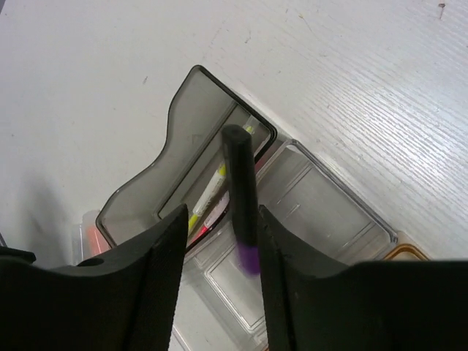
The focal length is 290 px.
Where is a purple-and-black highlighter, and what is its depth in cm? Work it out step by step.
Pixel: (240, 191)
Endpoints: (229, 201), (256, 198)
Size in pixels = √((256 − 229)² + (201 − 198)²) = 27 px
True size ≈ 1.7 cm
Depth = focal length × true size ÷ size in pixels = 290 × 1.7 ÷ 27 = 18.3 cm
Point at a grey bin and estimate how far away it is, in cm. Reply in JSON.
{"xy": [139, 202], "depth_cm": 27.0}
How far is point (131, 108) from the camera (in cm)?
31.2
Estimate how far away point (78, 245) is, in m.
0.34
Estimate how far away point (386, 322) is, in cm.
3.1
